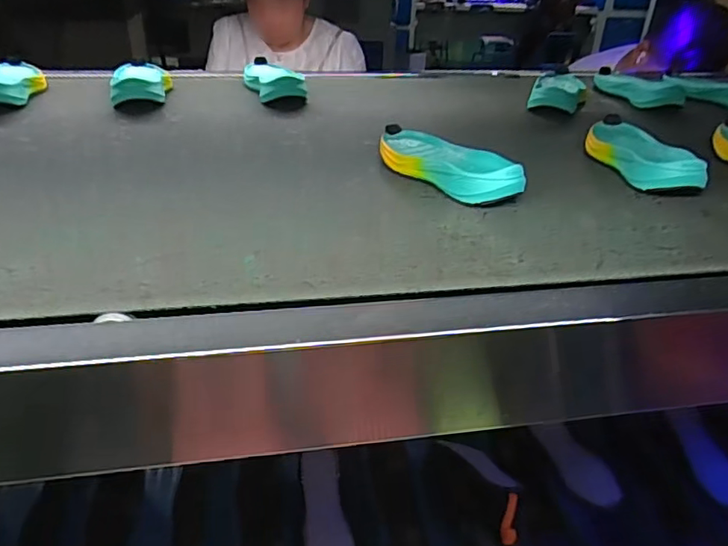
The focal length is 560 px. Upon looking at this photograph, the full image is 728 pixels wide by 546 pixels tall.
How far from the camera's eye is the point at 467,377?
31.04 inches

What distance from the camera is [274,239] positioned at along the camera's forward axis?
47.7 cm

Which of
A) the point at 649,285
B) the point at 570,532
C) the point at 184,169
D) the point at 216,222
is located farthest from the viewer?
the point at 570,532

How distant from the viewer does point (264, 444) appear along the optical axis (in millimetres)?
764

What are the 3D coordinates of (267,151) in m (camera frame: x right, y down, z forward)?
(-0.115, -0.145, 0.668)

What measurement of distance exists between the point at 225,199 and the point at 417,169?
0.20 m

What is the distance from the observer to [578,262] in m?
0.46

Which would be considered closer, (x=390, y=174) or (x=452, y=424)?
(x=390, y=174)

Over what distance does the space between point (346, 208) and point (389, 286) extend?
0.15m

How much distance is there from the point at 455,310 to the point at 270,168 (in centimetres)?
31.9

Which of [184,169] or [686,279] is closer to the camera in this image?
[686,279]

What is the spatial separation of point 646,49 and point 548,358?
1054mm

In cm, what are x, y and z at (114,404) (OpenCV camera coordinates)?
(-31.7, 16.7, 71.2)

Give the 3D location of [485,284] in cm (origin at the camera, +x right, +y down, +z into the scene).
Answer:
(9.3, 0.9, 42.7)

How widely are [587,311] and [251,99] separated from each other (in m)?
0.65

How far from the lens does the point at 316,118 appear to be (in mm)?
807

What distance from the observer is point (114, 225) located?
0.49 m

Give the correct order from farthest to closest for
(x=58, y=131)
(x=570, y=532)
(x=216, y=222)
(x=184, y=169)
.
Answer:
(x=570, y=532), (x=58, y=131), (x=184, y=169), (x=216, y=222)

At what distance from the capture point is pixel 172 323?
1.231 ft

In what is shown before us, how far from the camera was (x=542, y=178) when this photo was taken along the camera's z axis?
2.135 feet

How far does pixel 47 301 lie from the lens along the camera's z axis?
0.39m

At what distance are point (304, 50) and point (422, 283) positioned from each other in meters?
1.31

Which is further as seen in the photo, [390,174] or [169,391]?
[169,391]
